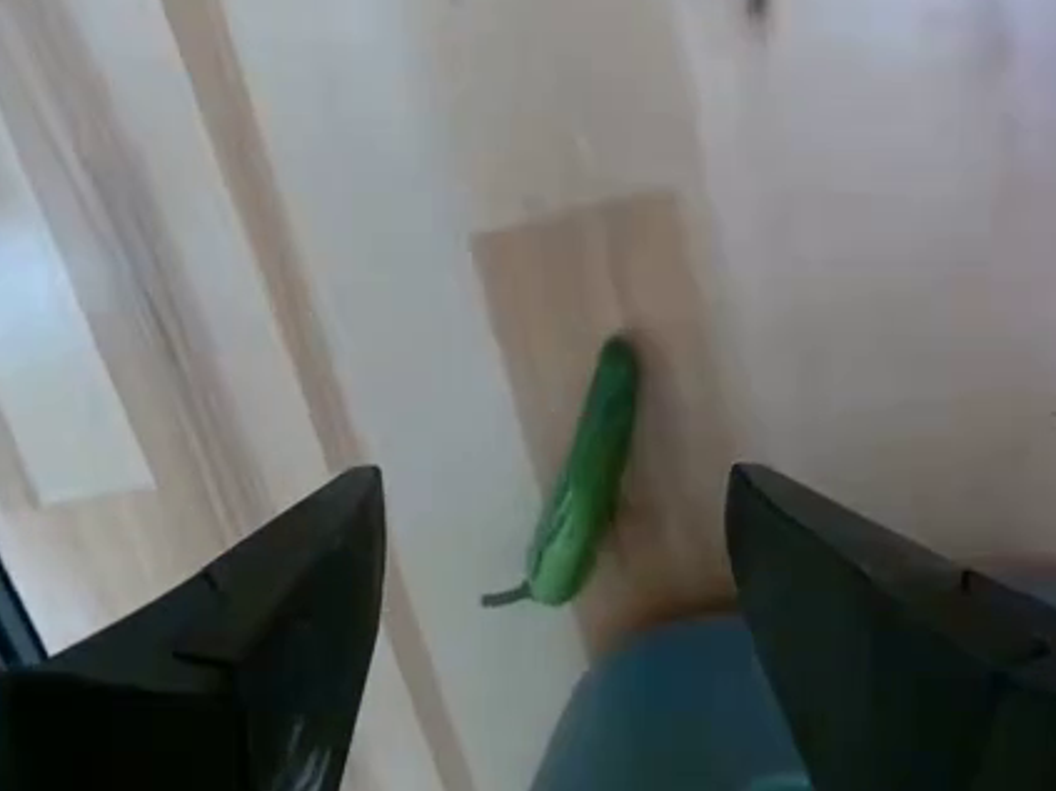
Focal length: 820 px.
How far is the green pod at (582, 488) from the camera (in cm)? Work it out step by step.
Physical size ≈ 5.1 cm
Edges: (530, 599), (641, 365)
Apparent size = √((641 − 530)² + (599 − 365)²) = 259 px
Distance from the camera = focal length × physical size / apparent size = 820 × 5.1 / 259 = 16.1 cm
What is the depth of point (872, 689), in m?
0.073
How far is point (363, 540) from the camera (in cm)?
9.0
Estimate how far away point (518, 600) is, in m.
0.171
